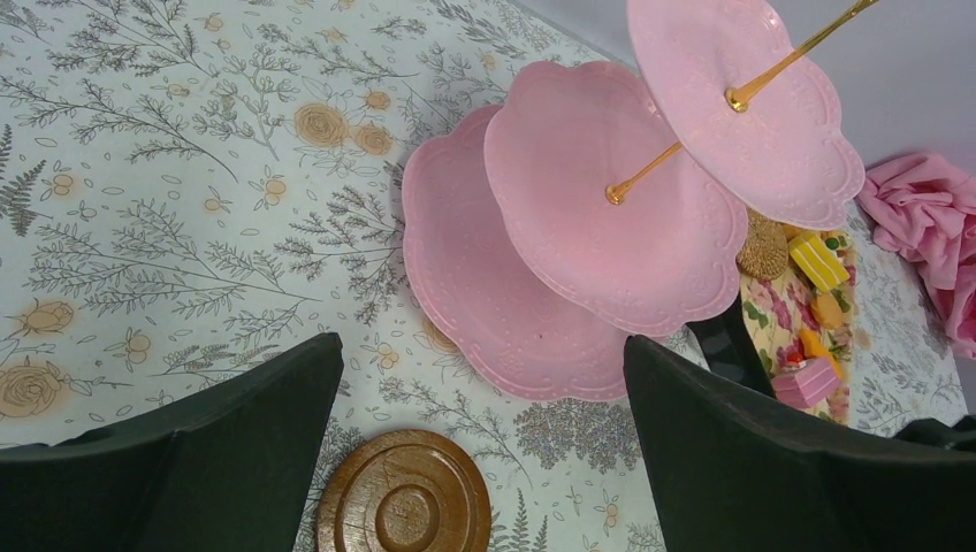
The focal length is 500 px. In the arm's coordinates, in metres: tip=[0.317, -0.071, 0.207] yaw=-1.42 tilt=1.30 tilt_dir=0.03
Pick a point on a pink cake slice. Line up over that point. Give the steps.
Pink cake slice: at (801, 388)
Going straight down, the gripper lands at: (354, 421)
Offset right in the picture ≈ 0.409 m
Offset up in the picture ≈ 0.050 m
Picture right, in the arm's axes = (cos(yaw), sin(yaw)) = (cos(-1.42), sin(-1.42)) = (0.150, -0.989)
Picture up, in the arm's axes = (-sin(yaw), cos(yaw)) = (0.989, 0.150)
Move = offset right × picture right + offset up × picture up = 0.409 × (0.150, -0.989) + 0.050 × (0.989, 0.150) = (0.111, -0.397) m
New position = tip + move = (0.317, -0.071) + (0.111, -0.397) = (0.428, -0.468) m
Length of the move = √(0.111² + (-0.397)²) = 0.412 m
Lined up before moving (within 0.02 m)? 0.412 ≥ 0.02, so no
